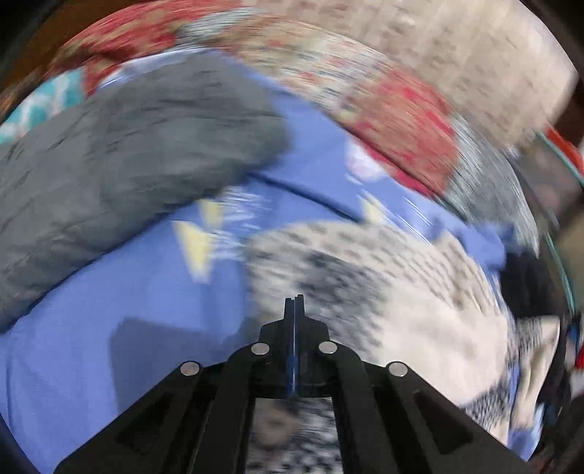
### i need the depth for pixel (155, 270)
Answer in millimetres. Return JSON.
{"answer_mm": 179}

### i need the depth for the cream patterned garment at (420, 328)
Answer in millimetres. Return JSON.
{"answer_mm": 190}

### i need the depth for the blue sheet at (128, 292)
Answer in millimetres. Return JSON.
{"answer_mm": 159}

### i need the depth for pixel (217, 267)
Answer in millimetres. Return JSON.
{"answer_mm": 193}

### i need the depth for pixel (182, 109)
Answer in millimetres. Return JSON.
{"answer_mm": 205}

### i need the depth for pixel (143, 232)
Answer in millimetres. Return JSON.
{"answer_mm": 194}

